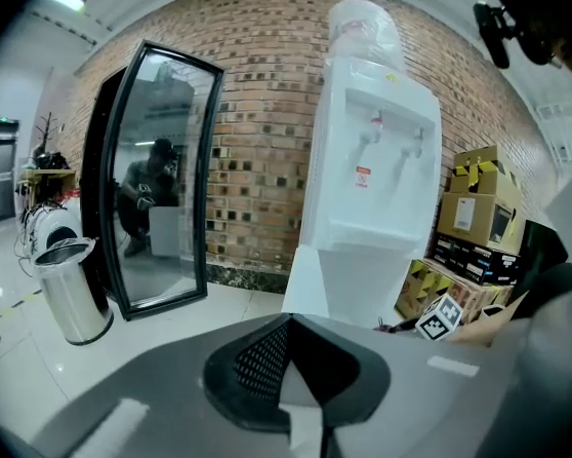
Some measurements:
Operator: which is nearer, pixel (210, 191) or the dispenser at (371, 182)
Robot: the dispenser at (371, 182)
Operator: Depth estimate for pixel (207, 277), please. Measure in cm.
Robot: 79.0 cm
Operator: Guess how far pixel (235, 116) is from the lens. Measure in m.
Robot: 0.650 m
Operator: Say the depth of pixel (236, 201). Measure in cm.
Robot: 72.6 cm
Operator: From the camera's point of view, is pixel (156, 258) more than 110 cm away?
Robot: nope
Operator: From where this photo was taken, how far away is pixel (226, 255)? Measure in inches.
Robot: 30.7 in
